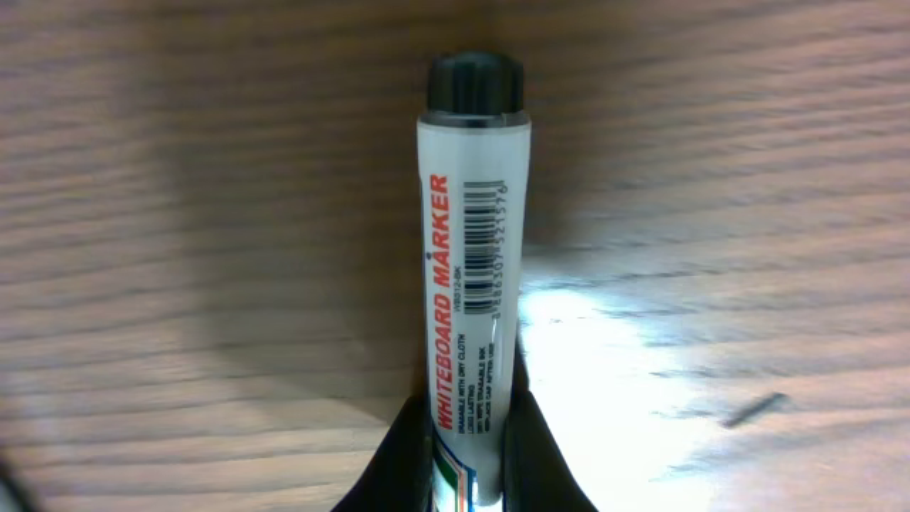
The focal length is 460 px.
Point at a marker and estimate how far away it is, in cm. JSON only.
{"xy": [475, 121], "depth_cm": 5.8}
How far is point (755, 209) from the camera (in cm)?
7.9
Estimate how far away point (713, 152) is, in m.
0.075
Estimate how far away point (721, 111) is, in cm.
7.2
